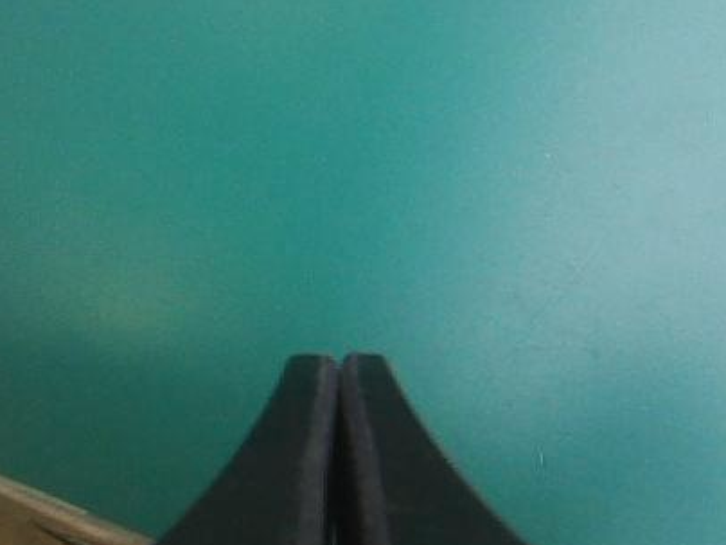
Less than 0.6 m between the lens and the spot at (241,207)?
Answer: yep
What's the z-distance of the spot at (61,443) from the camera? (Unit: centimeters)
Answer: About 34.4 cm from the camera.
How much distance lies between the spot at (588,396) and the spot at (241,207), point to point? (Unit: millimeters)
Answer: 142 mm or so.
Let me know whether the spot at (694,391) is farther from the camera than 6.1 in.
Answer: yep
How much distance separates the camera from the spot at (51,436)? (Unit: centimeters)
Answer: 34.6 cm, roughly.
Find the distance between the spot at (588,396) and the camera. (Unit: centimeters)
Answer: 29.4 cm or so.
